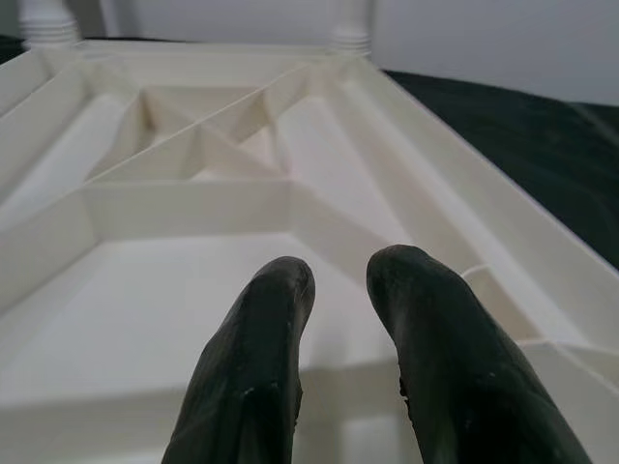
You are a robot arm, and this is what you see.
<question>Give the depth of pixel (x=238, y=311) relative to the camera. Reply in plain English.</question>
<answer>2.8 inches, roughly.</answer>
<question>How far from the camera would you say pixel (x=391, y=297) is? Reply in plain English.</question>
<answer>It's 3.4 inches away.</answer>
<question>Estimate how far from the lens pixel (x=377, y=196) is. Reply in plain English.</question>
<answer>Depth: 9.3 inches.</answer>
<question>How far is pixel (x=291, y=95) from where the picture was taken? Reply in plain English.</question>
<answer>Depth: 14.0 inches.</answer>
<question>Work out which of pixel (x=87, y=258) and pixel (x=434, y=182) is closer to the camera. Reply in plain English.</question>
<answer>Pixel (x=87, y=258) is the nearer one.</answer>
